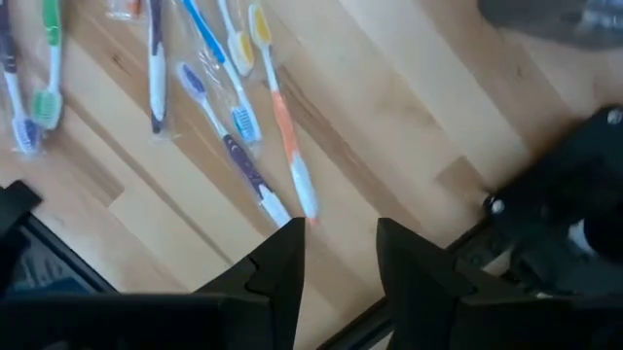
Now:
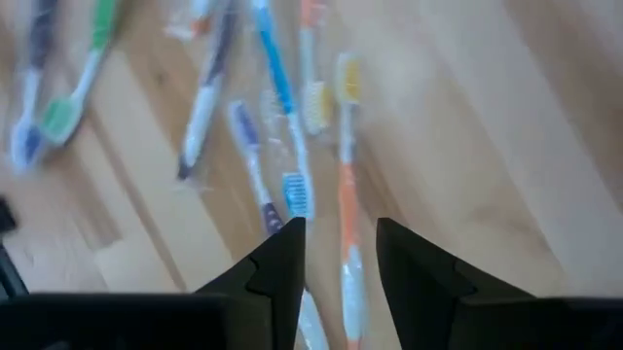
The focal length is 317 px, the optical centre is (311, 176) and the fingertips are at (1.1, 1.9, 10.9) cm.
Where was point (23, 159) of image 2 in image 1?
[29, 147]
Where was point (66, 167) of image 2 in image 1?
[63, 145]
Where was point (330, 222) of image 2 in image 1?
[273, 137]
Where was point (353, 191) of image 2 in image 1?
[285, 110]
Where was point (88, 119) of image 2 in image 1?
[67, 103]
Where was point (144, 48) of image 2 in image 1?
[94, 36]
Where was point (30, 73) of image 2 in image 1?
[7, 78]
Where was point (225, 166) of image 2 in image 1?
[185, 113]
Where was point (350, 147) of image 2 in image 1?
[275, 78]
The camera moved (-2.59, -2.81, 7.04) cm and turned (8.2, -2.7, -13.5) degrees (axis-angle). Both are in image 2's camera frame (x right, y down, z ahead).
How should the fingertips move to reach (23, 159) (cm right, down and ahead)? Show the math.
In image 1: (29, 147)
Lens distortion: small
With the camera's turn undone = (29, 147) rotated by (-8.2, 2.7, 13.5) degrees = (67, 132)
Shift in x = 67 - 23 = 44 px
Pixels from centre = 67 - 311 = -244 px
Depth = (focal length × move right - pixels from centre × move ahead) / shift = (317 × (-2.59) - (-244) × 7.04) / 44 = (-821.03 - (-1717.76)) / 44 = 896.73 / 44 = 20.4 cm
Right of the camera ≈ -18.7 cm
Down from the camera ≈ -1.1 cm
From the fingertips = (right, down, depth) - fingertips = (-18.7, -1.1, 20.4) - (1.1, 1.9, 10.9) = (-19.8, -3.0, 9.5) cm
Between the fingers? no
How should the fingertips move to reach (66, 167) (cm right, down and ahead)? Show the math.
In image 1: (63, 145)
Lens distortion: small
With the camera's turn undone = (63, 145) rotated by (-8.2, 2.7, 13.5) degrees = (98, 138)
Shift in x = 98 - 66 = 32 px
Pixels from centre = 98 - 311 = -213 px
Depth = (focal length × move right - pixels from centre × move ahead) / shift = (317 × (-2.59) - (-213) × 7.04) / 32 = (-821.03 - (-1499.52)) / 32 = 678.49 / 32 = 21.2 cm
Right of the camera ≈ -16.6 cm
Down from the camera ≈ -0.6 cm
From the fingertips = (right, down, depth) - fingertips = (-16.6, -0.6, 21.2) - (1.1, 1.9, 10.9) = (-17.7, -2.5, 10.3) cm
Between the fingers? no
